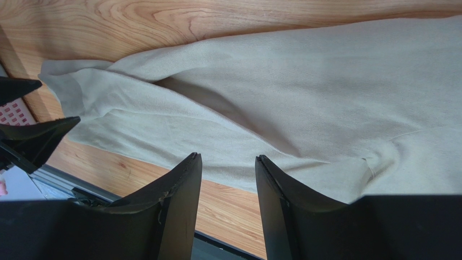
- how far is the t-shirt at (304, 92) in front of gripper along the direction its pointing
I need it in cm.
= 7.5
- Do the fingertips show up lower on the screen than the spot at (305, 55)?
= yes
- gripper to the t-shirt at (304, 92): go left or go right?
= right
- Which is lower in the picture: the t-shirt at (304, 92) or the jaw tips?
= the jaw tips
